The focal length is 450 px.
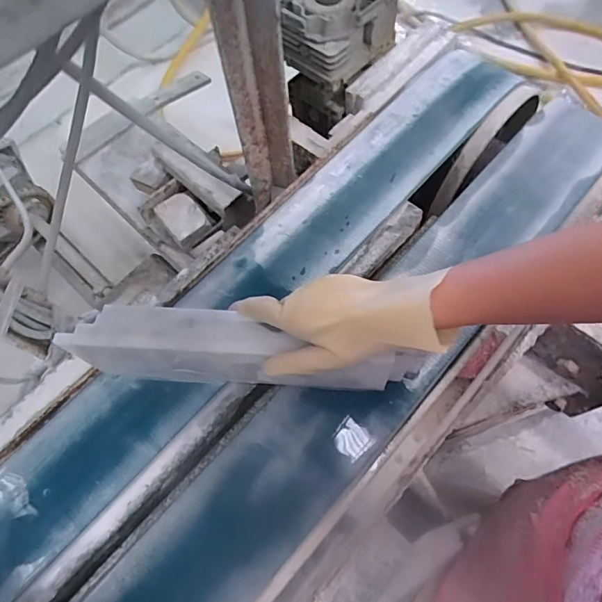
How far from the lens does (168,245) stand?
0.86m

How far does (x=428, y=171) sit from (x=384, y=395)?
30.1 cm

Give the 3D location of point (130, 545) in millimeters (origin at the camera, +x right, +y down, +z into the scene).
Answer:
(-164, 234, 427)

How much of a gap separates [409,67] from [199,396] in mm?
593

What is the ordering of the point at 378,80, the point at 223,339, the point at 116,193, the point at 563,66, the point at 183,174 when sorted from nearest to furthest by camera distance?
the point at 223,339, the point at 378,80, the point at 183,174, the point at 116,193, the point at 563,66

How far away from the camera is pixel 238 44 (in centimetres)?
48.0

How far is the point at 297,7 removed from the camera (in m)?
0.60

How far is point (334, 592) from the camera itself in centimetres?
39.7

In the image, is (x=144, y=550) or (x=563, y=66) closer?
(x=144, y=550)

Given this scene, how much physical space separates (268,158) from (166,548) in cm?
51.7

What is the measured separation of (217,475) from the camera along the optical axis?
442 millimetres

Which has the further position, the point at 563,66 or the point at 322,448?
the point at 563,66

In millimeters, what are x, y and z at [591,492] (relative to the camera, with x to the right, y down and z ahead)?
(288, 189, 440)

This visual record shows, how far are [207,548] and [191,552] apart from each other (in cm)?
1.6

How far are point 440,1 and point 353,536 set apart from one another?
2.12m

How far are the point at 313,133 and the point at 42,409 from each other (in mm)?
503

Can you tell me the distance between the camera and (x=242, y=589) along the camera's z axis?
0.40 m

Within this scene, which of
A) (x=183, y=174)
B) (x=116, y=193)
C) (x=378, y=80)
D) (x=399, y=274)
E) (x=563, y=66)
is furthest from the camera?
(x=563, y=66)

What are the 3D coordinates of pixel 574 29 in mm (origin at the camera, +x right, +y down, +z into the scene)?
(1090, -1082, 1773)

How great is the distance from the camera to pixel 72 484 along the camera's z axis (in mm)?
449

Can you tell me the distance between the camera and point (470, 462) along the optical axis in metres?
1.12

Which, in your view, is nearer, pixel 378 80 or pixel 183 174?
pixel 378 80

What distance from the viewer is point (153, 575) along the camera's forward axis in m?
0.41
